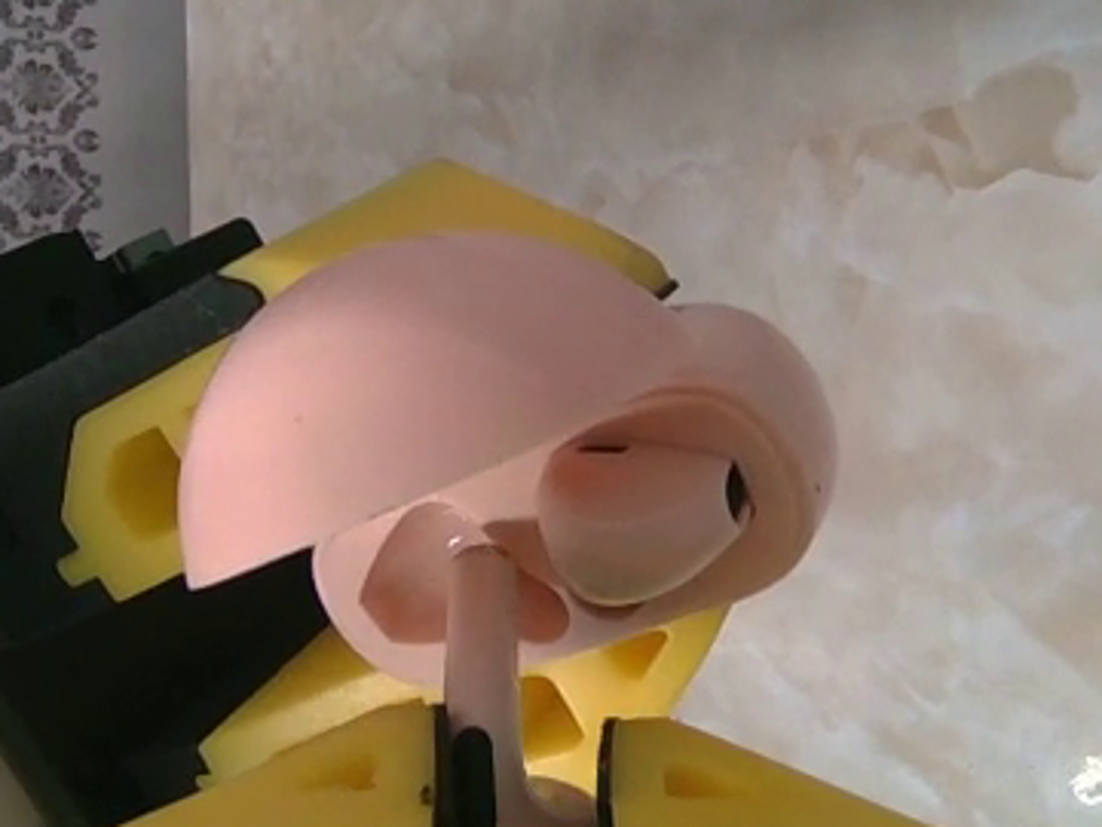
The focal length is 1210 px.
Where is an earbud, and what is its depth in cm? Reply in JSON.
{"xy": [635, 516], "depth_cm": 9.2}
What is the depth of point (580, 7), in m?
0.400
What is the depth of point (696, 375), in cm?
9.2
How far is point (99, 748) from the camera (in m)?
0.141
